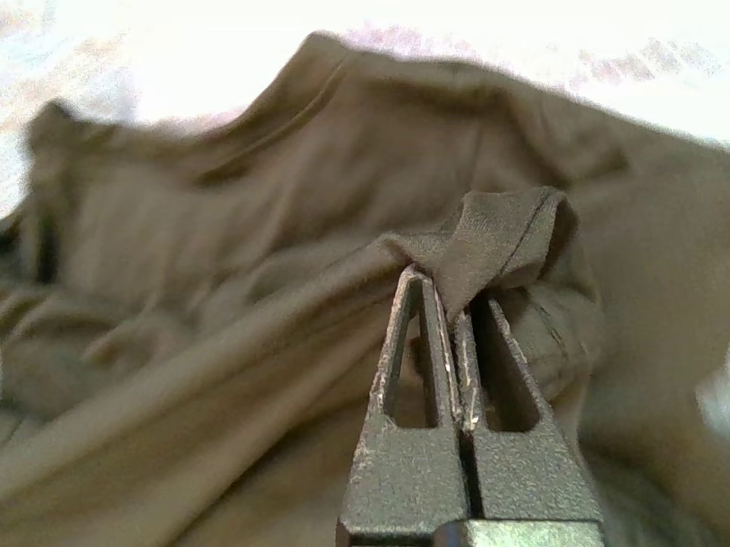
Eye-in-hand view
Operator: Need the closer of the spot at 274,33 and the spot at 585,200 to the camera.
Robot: the spot at 585,200
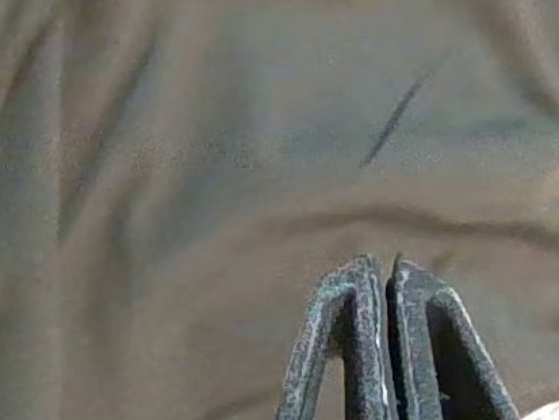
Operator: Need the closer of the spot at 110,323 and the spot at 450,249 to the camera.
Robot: the spot at 110,323
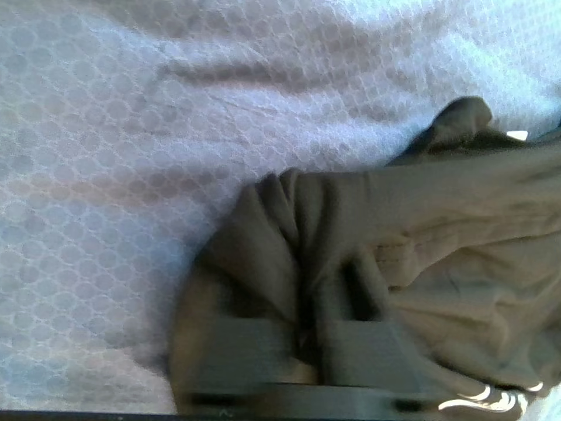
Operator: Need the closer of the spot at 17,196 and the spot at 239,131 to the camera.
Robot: the spot at 17,196
